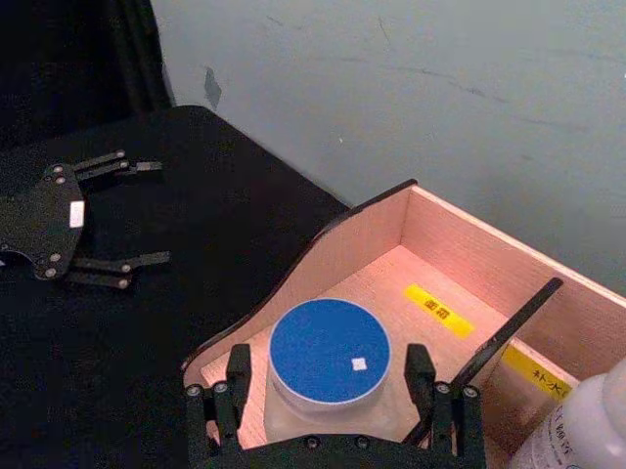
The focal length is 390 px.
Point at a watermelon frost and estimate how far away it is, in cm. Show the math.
Location: (330, 355)
Opposite edges: (268, 370), (388, 367)
Apparent size = sqrt((388 - 268)^2 + (370 - 367)^2) = 120 px
Physical size: about 4.4 cm
Depth = focal length * physical size / apparent size = 390 * 4.4 / 120 = 14.3 cm
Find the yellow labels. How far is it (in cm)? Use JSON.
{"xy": [439, 309], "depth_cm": 25.3}
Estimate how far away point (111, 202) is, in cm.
50.1
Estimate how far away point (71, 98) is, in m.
0.77
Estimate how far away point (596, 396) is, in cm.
12.4
